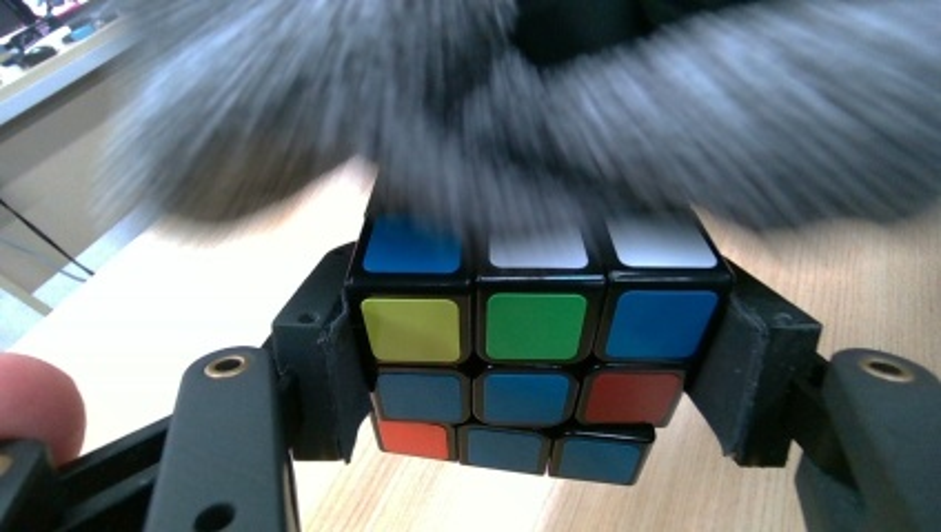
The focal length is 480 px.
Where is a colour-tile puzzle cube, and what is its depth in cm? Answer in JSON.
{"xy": [531, 338], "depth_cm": 8.2}
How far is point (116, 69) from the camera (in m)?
1.355
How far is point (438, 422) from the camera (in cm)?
9.4
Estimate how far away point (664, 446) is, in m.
0.181
